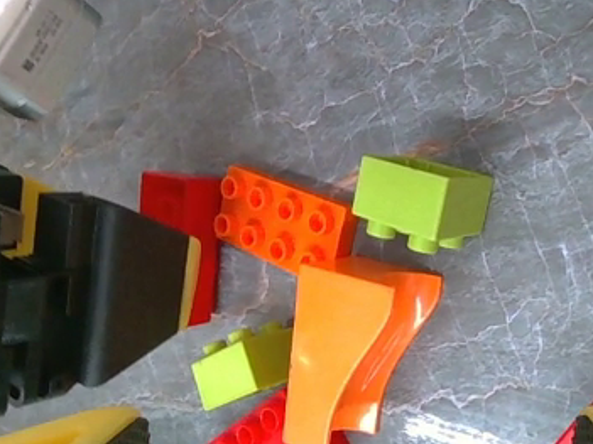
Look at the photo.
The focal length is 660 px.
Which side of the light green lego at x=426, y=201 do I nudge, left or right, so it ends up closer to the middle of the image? right
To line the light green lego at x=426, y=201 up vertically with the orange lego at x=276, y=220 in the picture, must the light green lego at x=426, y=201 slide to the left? yes
